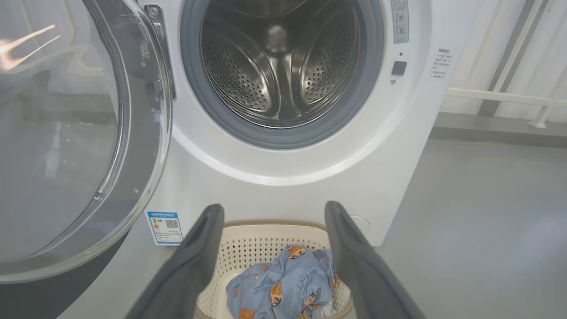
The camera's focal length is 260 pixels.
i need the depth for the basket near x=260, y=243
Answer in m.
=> 0.568
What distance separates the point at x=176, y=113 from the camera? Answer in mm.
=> 452
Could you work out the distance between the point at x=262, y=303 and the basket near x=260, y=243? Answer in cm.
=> 12.7
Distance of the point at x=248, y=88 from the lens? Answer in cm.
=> 61.1
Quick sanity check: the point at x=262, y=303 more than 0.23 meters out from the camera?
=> Yes
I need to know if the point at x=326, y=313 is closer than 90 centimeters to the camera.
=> Yes
